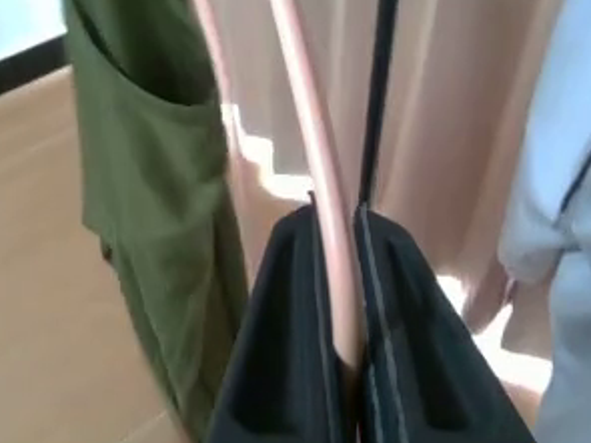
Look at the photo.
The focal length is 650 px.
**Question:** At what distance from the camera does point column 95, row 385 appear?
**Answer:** roughly 117.5 cm

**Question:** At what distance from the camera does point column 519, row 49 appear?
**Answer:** roughly 91.3 cm

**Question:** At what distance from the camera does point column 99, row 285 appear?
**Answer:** roughly 132.1 cm

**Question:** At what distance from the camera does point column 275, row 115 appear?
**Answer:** roughly 127.0 cm

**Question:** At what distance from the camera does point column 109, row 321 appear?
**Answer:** roughly 126.0 cm

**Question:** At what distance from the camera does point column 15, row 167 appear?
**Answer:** roughly 155.1 cm

